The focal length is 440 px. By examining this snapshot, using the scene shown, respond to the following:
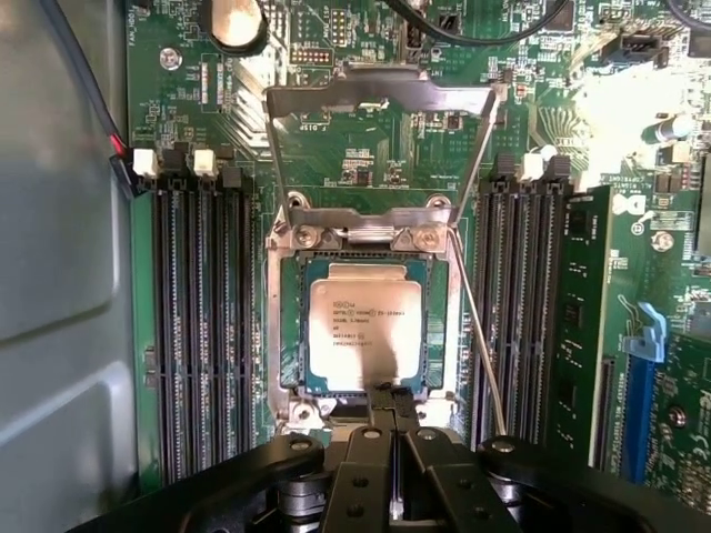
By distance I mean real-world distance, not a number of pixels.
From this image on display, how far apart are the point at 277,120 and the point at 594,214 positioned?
119 mm

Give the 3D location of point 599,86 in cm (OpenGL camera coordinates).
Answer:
(9.5, 7.2, -16.9)

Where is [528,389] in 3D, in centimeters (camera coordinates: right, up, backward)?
(7.0, -4.8, -17.7)

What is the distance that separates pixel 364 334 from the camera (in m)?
0.166

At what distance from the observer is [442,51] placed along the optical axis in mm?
165

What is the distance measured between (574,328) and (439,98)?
0.330 ft

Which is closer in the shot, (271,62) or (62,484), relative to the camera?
(62,484)

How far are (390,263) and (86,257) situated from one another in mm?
105

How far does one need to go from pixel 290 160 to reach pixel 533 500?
0.133 meters

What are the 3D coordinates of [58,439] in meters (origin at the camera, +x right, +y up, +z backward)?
(-0.091, -0.051, -0.133)

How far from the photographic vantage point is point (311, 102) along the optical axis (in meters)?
0.112

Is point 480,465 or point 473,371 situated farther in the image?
point 473,371

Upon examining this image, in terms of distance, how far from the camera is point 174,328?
6.67 inches

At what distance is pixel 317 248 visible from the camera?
0.545ft

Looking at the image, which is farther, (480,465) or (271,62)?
(271,62)

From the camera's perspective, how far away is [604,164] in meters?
0.172

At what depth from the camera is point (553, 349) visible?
172 millimetres

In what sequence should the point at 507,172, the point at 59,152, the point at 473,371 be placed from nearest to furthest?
the point at 59,152
the point at 507,172
the point at 473,371

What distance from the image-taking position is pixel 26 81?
0.113 metres

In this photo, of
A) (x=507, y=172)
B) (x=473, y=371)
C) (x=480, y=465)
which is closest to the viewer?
(x=480, y=465)

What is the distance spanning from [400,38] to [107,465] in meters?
0.197

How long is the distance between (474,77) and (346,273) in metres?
0.090

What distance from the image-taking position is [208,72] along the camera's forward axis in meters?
0.162
